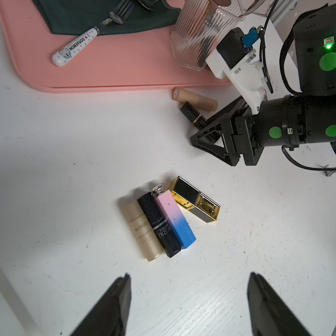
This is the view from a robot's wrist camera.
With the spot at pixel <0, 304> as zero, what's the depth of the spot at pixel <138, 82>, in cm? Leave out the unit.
14.0
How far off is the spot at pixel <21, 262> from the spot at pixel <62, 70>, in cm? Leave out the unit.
21.0
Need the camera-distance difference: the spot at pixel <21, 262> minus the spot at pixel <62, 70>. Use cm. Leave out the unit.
-7.7
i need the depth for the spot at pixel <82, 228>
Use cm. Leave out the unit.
22.8
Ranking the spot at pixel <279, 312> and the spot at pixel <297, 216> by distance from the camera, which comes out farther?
spot at pixel <297, 216>
